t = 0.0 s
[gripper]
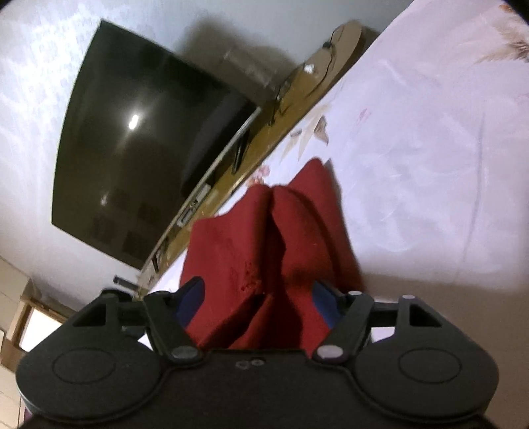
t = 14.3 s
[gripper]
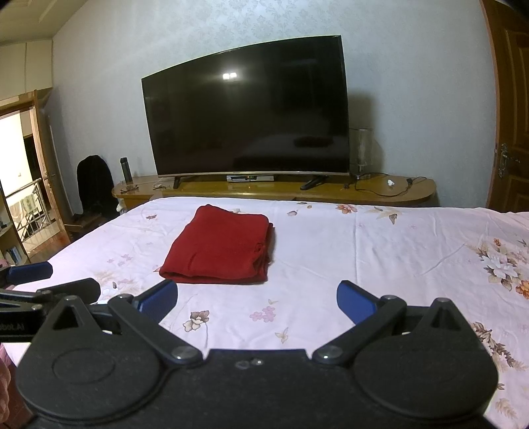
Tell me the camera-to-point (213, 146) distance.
About 1289 mm.
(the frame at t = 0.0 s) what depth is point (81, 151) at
About 836 mm.
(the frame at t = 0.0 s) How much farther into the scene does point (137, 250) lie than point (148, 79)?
About 611 mm.
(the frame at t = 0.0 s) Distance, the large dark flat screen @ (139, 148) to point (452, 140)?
About 993 mm.
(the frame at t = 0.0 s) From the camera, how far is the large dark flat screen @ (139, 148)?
About 868 mm.
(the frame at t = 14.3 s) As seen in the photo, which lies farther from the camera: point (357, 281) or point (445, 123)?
Point (445, 123).
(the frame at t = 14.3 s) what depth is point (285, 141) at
About 1148 mm.
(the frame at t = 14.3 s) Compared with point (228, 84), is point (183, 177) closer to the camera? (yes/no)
No.
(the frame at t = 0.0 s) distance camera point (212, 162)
About 938 mm.
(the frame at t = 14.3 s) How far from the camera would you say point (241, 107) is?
About 1131 mm.
